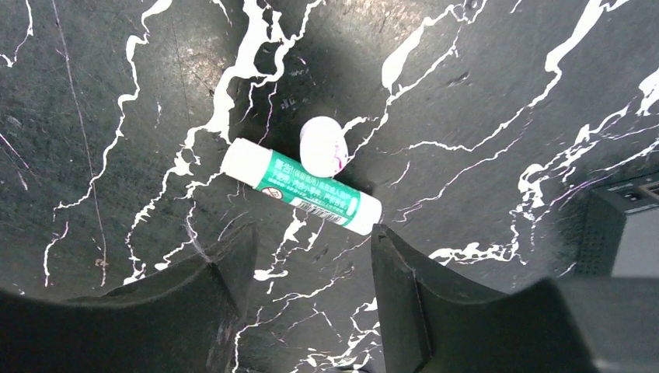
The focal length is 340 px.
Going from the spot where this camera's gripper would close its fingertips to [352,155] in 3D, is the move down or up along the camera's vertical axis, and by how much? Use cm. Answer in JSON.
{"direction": "up", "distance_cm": 3.4}

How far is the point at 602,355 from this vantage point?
30 mm

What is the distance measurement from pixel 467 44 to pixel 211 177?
0.129 metres

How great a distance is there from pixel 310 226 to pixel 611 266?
0.173m

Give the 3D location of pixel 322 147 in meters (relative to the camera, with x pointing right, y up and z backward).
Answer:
(-0.003, 0.018, -0.139)

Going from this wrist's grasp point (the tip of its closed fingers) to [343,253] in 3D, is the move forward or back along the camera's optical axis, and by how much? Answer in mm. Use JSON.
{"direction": "forward", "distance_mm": 50}

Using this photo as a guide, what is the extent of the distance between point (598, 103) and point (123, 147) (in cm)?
22.4

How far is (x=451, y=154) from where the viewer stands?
0.169 m

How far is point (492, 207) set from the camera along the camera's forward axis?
191mm

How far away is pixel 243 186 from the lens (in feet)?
0.549

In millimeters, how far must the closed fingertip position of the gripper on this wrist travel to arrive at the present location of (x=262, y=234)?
47

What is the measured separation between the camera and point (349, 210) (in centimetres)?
15.8

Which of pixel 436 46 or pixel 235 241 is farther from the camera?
pixel 436 46

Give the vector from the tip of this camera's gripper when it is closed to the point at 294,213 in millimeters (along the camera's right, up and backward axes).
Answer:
(-11, 5, -30)

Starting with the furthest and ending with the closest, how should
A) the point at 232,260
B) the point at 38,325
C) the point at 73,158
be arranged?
the point at 73,158
the point at 232,260
the point at 38,325

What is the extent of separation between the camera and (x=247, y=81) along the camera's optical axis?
140 millimetres

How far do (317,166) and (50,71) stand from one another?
0.366ft

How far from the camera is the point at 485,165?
0.174m

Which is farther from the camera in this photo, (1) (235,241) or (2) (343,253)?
(2) (343,253)

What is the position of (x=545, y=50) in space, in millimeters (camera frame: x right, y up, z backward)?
(93, 60, -144)

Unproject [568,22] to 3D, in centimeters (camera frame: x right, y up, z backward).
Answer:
(10.0, 7.0, -13.9)

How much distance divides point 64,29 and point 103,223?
92mm

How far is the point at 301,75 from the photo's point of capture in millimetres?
141

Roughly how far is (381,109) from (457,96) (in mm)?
35

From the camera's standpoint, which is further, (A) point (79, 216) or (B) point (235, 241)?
(A) point (79, 216)

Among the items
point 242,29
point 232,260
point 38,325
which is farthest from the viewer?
point 242,29

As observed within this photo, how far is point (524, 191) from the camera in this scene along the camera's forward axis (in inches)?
7.33
